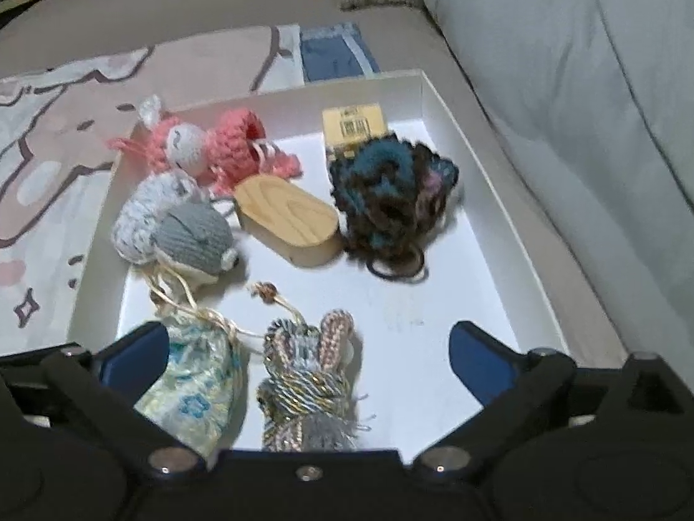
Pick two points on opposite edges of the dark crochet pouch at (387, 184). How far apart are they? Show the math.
True size ≈ 8.6 cm
Edge pixels: (359, 262), (405, 139)
Apparent size = sqrt((405 - 359)^2 + (262 - 139)^2) = 131 px
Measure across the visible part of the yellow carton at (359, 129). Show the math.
True size ≈ 5.2 cm
Edge pixels: (324, 136), (386, 125)
Apparent size = sqrt((386 - 324)^2 + (136 - 125)^2) = 63 px
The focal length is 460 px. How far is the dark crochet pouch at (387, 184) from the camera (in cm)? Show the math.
Depth = focal length * true size / apparent size = 460 * 8.6 / 131 = 30.2 cm
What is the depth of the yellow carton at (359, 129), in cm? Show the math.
Depth = focal length * true size / apparent size = 460 * 5.2 / 63 = 38.0 cm
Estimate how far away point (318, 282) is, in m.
0.297
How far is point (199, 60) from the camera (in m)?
0.529
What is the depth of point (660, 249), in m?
0.242
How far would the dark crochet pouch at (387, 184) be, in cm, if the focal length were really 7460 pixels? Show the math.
Depth = focal length * true size / apparent size = 7460 * 8.6 / 131 = 489.7 cm
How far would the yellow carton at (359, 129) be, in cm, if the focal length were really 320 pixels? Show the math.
Depth = focal length * true size / apparent size = 320 * 5.2 / 63 = 26.4 cm
